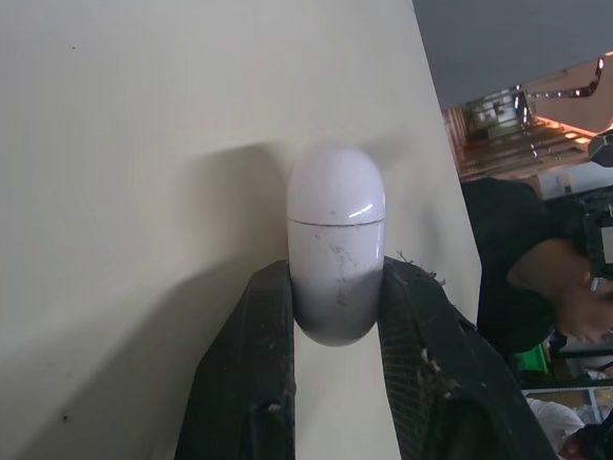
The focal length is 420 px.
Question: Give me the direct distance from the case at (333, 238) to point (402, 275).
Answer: ~0.6 inches.

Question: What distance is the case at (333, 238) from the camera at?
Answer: ~3.1 inches.

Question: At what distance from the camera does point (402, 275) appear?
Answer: ~3.1 inches.

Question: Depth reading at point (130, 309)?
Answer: ~2.8 inches.

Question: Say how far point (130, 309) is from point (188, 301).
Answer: ~0.5 inches.

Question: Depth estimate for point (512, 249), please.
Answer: ~36.5 inches.

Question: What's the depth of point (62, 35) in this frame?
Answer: ~2.6 inches.

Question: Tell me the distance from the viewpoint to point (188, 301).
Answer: ~3.2 inches.

